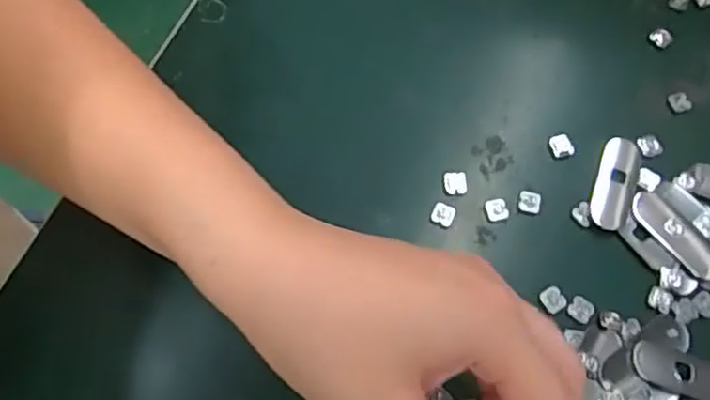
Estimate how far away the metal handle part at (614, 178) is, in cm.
32.8
